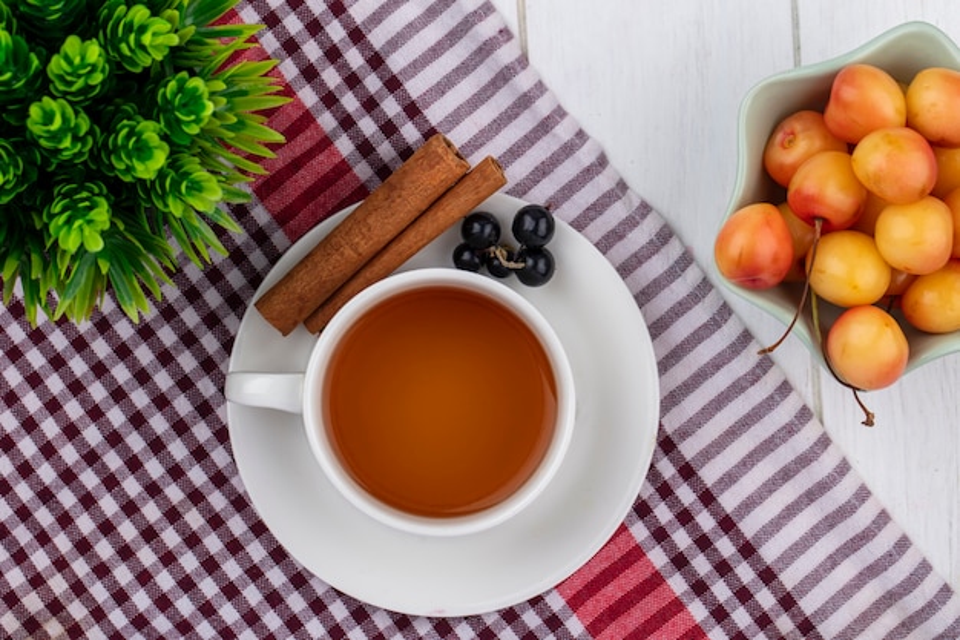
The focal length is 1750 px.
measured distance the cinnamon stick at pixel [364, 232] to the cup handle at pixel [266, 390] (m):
0.064
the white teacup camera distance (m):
0.589
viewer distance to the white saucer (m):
0.593
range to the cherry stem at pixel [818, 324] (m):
0.578
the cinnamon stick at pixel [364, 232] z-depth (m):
0.581
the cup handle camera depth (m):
0.556
